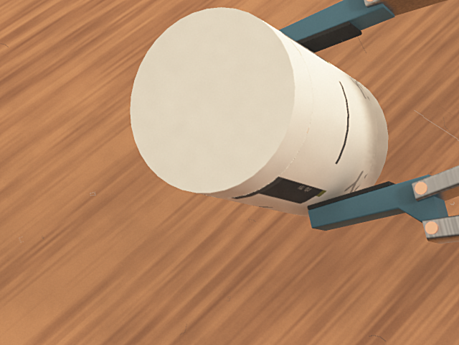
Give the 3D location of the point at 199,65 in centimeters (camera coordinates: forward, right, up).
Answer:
(30.9, -1.0, 3.7)

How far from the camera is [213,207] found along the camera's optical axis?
54.9 centimetres

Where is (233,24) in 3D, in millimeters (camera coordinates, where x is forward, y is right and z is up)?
(305, 1, 50)

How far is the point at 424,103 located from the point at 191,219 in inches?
7.14

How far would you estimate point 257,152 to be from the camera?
11.59 inches

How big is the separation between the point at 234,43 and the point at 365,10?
7.2 cm

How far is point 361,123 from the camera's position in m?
0.346

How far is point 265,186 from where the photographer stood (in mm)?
309

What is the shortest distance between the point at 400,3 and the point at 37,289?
0.274m

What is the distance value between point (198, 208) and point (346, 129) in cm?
22.8

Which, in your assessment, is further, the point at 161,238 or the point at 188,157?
the point at 161,238

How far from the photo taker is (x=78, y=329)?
19.62 inches

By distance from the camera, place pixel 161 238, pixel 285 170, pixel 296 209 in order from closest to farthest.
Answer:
1. pixel 285 170
2. pixel 296 209
3. pixel 161 238

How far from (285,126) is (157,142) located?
0.160 ft

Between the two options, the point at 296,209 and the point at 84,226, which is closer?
the point at 296,209

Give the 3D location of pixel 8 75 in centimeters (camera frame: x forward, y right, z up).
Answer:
(61.2, -15.1, 6.6)

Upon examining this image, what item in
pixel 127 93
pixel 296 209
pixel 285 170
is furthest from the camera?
pixel 127 93

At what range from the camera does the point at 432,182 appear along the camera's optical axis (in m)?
0.326

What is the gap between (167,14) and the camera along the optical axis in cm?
65.0

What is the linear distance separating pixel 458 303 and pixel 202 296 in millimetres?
146

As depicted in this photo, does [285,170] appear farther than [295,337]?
No

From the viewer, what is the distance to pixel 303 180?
1.059 feet

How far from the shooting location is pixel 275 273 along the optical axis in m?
0.522
